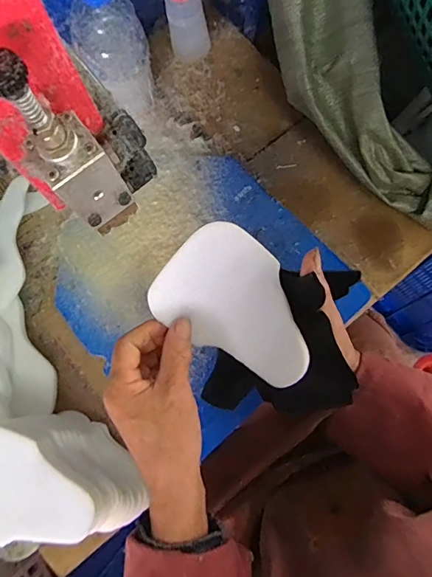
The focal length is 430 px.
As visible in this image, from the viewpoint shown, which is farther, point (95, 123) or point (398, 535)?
point (398, 535)

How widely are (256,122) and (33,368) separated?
419mm

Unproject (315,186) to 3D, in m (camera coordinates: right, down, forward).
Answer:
(0.127, -0.131, 0.556)

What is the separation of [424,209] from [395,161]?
0.066m

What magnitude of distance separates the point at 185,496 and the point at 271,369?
114mm

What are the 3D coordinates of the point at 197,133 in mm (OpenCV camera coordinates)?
(-25, -209, 585)

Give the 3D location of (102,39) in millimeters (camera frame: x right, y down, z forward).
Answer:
(-124, -274, 478)

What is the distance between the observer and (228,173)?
56.1 cm

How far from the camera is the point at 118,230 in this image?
548 millimetres

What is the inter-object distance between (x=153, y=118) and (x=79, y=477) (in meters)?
0.450

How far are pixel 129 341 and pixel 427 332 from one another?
99.3cm

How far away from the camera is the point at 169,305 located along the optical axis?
35.9 centimetres

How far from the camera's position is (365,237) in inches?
21.21

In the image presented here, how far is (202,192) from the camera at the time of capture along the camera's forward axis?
1.830 ft

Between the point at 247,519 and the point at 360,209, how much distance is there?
39.6 cm

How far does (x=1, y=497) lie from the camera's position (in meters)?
0.411

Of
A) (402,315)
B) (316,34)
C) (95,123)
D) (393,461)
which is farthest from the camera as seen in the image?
(402,315)

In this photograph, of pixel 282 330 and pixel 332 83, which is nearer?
pixel 282 330

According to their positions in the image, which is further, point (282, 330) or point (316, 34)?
point (316, 34)

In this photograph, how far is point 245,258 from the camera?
1.116 feet

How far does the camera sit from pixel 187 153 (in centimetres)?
57.6

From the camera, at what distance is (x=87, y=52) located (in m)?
0.490

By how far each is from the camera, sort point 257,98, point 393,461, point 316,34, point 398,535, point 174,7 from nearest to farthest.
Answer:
point 398,535
point 393,461
point 316,34
point 174,7
point 257,98
